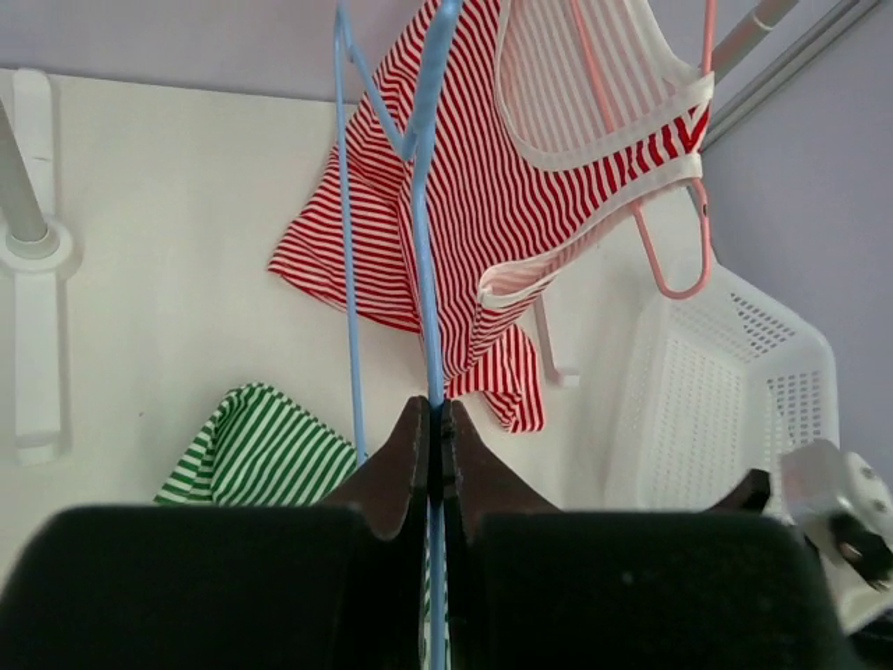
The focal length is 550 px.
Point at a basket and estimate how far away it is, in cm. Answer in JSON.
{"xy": [730, 387], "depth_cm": 73.6}
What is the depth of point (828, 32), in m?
0.726
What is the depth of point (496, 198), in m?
0.439
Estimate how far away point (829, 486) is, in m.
0.228
